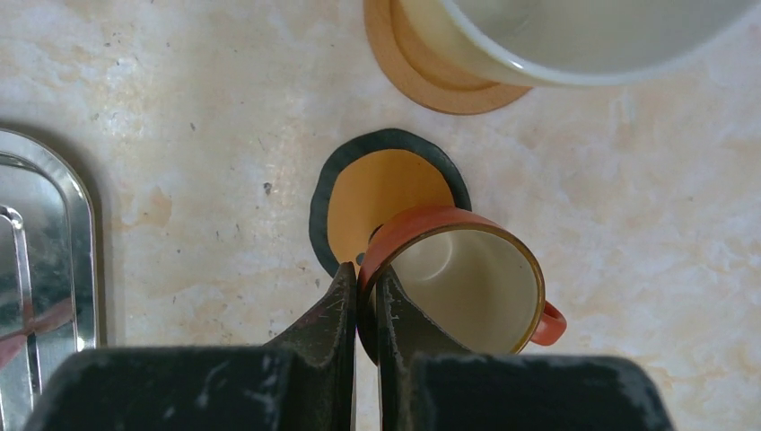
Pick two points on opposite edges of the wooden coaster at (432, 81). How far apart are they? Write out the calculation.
Physical size ≈ 6.9 cm
Edges: (365, 24), (494, 109)
Apparent size = √((494 − 365)² + (109 − 24)²) = 154 px
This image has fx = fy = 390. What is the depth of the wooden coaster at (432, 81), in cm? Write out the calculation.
Depth = focal length × physical size ÷ apparent size = 390 × 6.9 ÷ 154 = 17.5 cm
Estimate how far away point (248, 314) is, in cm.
21.3
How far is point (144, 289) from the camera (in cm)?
20.7
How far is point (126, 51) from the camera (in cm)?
17.2
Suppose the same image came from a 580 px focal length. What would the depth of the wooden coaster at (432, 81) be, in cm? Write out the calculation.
Depth = focal length × physical size ÷ apparent size = 580 × 6.9 ÷ 154 = 26.0 cm
